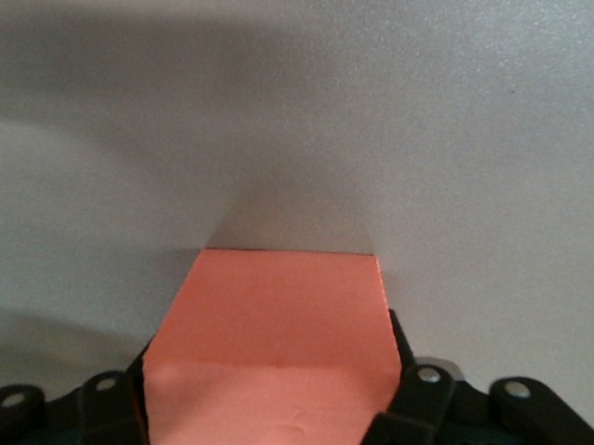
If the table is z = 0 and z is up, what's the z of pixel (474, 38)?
About 0.0 centimetres.

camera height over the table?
About 14.8 centimetres.

